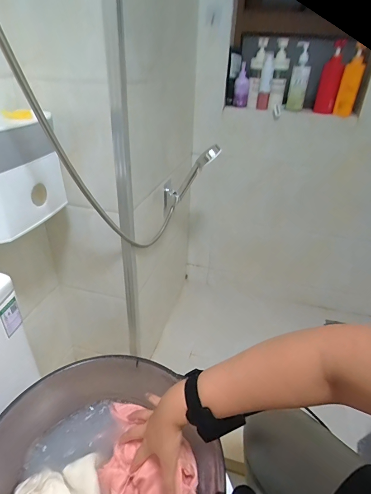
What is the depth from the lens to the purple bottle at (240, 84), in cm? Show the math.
Opposite edges: (244, 61), (239, 107)
Real span across the line of sight ≈ 21.5 cm
Span in the image = √((244 − 239)² + (107 − 61)²) = 46 px
Focal length ≈ 300 px
Depth = focal length × real span / span in the image = 300 × 21.5 / 46 = 140.2 cm
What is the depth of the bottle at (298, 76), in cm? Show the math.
Opposite edges: (307, 41), (293, 111)
Real span across the line of sight ≈ 33.0 cm
Span in the image = √((307 − 293)² + (111 − 41)²) = 71 px
Depth = focal length × real span / span in the image = 300 × 33.0 / 71 = 139.4 cm
